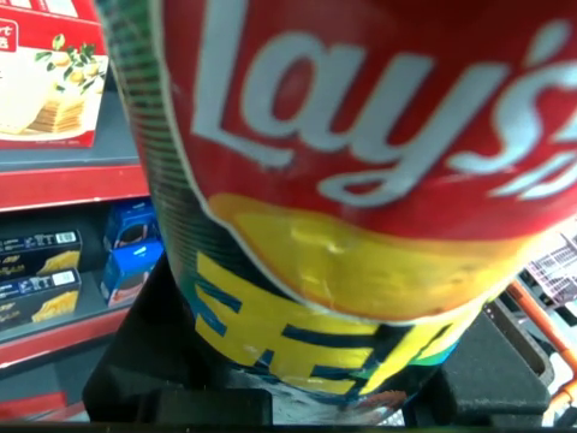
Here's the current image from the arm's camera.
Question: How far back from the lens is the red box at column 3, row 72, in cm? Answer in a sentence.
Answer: The depth of the red box at column 3, row 72 is 31.6 centimetres.

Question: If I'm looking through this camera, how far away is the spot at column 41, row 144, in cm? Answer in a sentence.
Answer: Looking through the camera, the spot at column 41, row 144 is about 38.6 centimetres away.

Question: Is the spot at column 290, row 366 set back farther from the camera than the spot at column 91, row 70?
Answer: no

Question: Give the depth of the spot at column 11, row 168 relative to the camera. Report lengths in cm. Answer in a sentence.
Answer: The spot at column 11, row 168 is at a depth of 36.4 centimetres.

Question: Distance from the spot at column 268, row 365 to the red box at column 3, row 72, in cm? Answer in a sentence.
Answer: A string stretched from the red box at column 3, row 72 to the spot at column 268, row 365 would measure 36.8 centimetres.

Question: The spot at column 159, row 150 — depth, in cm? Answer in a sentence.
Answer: The spot at column 159, row 150 has a depth from the camera of 5.1 centimetres.

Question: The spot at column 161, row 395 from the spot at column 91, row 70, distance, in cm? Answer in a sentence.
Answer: The actual distance between the spot at column 161, row 395 and the spot at column 91, row 70 is close to 36.7 centimetres.

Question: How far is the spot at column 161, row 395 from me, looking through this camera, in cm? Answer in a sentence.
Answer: The depth of the spot at column 161, row 395 is 6.9 centimetres.

